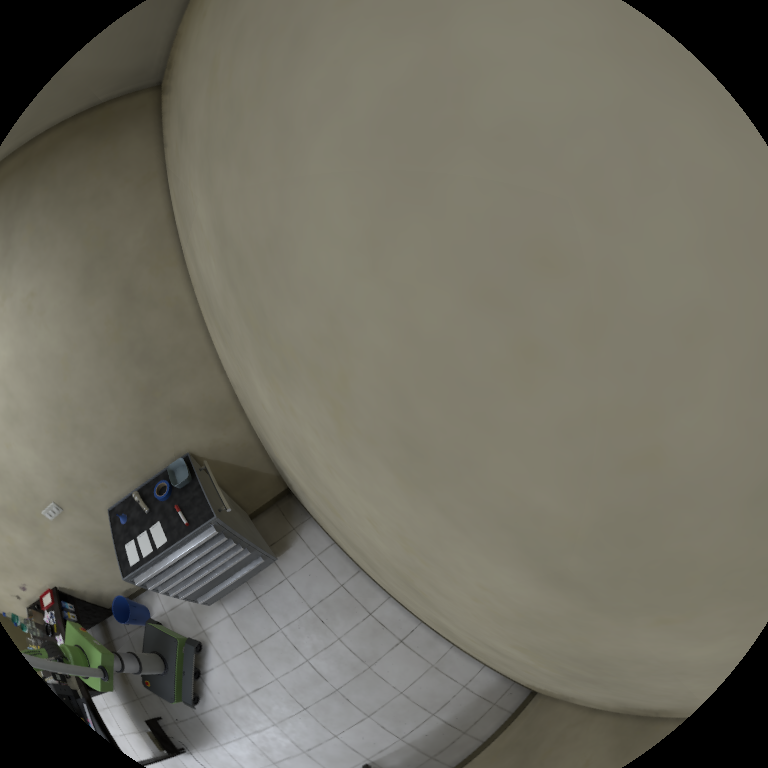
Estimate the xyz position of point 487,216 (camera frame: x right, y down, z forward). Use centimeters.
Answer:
(3.9, -6.4, 8.5)

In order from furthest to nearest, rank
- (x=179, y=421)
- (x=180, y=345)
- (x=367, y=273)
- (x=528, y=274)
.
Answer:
(x=179, y=421), (x=180, y=345), (x=367, y=273), (x=528, y=274)

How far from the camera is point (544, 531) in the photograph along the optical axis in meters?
0.143

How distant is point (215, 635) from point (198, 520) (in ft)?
4.051

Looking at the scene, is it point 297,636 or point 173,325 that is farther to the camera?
point 297,636

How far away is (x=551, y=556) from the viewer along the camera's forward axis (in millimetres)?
147

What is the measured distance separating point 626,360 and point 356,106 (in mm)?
167

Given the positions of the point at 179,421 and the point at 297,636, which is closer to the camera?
the point at 179,421

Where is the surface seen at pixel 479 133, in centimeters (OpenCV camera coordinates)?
(3.5, -9.1, 6.5)

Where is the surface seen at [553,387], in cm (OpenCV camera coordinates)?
(7.2, 0.1, 10.1)

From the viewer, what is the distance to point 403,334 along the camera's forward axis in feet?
0.507

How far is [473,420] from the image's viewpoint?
0.483 ft

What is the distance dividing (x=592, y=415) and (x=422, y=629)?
6.483 ft

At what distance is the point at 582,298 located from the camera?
0.245 feet

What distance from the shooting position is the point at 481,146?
0.068 metres

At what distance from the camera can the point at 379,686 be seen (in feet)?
3.077

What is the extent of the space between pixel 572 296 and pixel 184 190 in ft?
2.535

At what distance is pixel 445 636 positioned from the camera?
3.559 feet

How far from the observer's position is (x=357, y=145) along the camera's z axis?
0.333 ft

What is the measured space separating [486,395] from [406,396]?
6.4 centimetres

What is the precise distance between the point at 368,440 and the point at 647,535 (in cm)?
24.8

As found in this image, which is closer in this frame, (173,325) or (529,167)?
(529,167)

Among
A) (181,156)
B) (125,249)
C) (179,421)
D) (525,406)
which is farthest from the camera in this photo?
(179,421)
